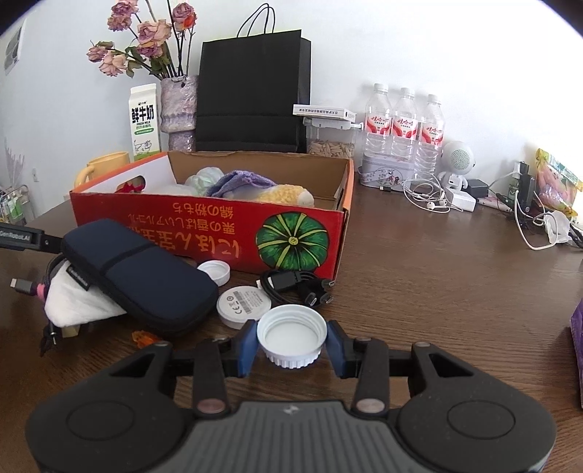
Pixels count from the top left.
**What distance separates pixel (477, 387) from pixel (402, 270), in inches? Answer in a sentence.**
I get 9 inches.

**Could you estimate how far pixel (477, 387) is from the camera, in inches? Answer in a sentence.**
It's 2 inches away.

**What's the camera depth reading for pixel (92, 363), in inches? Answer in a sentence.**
I'd say 6 inches.

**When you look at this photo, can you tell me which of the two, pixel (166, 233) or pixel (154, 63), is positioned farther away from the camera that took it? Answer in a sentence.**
My answer is pixel (154, 63).

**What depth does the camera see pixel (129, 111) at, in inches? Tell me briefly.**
19 inches, roughly.

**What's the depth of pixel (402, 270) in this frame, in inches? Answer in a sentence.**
That's 10 inches.

